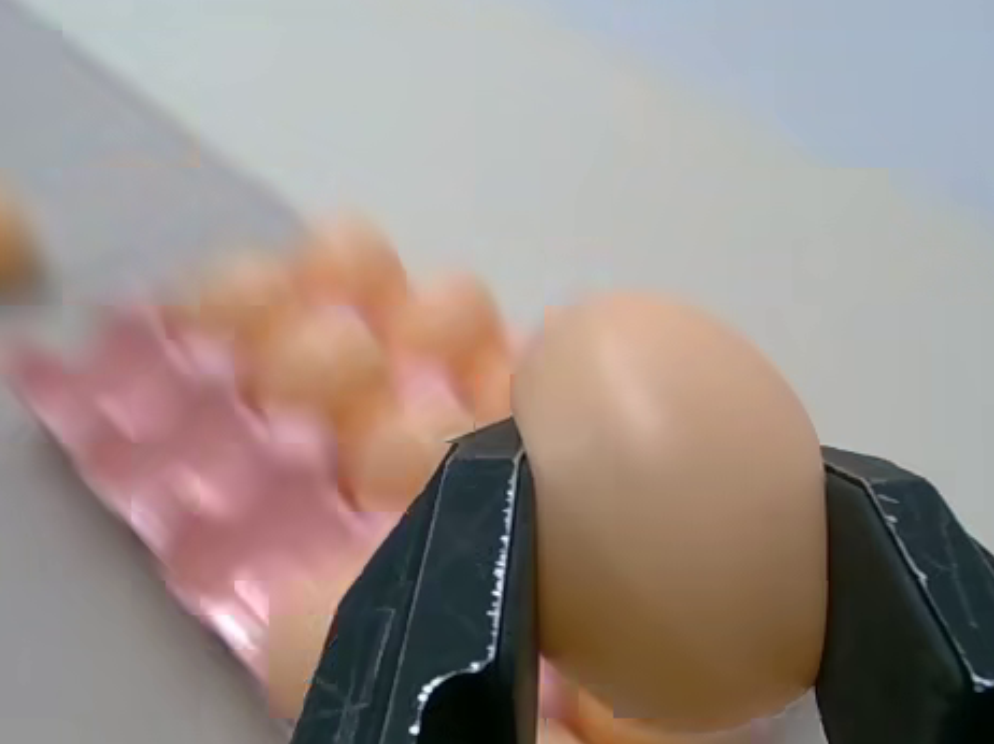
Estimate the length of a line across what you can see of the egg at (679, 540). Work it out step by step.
Actual size ≈ 4.7 cm
Edge pixels: (651, 294), (701, 730)
Size in pixels = √((701 − 651)² + (730 − 294)²) = 439 px
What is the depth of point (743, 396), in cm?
8.7
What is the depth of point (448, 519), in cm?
7.2
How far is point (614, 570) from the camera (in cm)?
7.8
